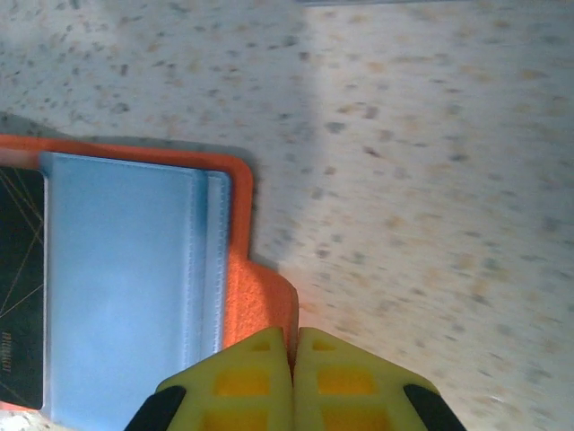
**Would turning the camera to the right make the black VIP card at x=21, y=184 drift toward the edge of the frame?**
Yes.

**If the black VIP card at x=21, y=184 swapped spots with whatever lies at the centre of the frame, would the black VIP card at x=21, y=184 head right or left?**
Right.

